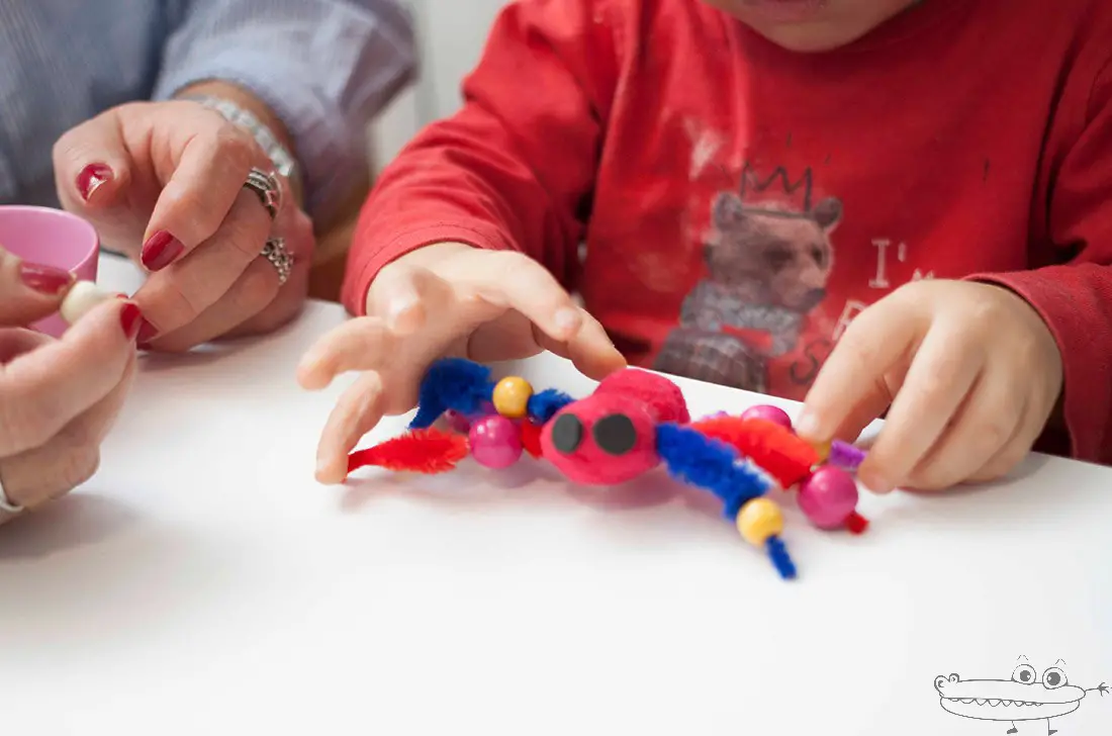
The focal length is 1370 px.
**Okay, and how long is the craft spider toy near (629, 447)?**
Estimated 15.5 cm.

